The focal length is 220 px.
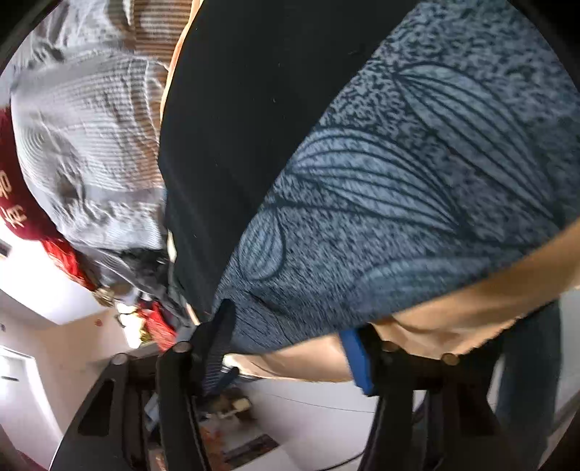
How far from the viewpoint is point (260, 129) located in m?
0.079

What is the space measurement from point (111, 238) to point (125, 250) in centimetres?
10.7

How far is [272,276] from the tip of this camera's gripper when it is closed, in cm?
3.5

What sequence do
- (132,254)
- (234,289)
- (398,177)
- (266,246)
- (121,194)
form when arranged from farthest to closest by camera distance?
1. (132,254)
2. (121,194)
3. (234,289)
4. (266,246)
5. (398,177)

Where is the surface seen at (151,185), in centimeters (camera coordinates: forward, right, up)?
(49.3, -35.3, 16.2)

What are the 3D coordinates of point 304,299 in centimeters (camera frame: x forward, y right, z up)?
(9.8, 0.8, -2.3)

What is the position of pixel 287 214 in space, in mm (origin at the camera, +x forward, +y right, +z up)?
(79, 0, 12)

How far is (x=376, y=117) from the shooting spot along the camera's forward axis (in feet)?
0.150

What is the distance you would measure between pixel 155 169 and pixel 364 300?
0.565 m

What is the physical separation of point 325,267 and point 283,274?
2.4 centimetres

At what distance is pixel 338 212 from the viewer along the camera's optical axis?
0.212 feet

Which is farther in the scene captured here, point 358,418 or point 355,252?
point 358,418

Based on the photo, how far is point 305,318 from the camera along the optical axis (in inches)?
4.21

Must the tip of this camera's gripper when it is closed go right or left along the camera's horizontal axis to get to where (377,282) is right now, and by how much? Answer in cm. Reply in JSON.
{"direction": "right", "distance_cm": 2.8}

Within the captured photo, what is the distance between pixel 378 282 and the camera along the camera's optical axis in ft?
0.223

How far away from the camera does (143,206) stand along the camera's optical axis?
1.726ft

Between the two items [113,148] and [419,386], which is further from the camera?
[113,148]

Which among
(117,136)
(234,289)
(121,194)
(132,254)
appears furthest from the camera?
(132,254)

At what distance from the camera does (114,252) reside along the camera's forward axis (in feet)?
2.337

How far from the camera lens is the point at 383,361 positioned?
6.9 cm

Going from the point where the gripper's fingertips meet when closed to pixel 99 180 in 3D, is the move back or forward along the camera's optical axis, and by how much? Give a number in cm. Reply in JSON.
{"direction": "forward", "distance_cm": 28.4}

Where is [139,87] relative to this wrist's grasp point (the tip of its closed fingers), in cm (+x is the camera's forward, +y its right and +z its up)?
(14.5, -28.0, 34.0)

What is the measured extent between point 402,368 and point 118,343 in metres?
3.723

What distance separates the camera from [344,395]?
0.904 metres

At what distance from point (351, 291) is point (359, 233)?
25 millimetres

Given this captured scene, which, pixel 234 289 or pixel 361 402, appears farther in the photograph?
pixel 361 402

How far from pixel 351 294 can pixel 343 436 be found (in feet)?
4.858
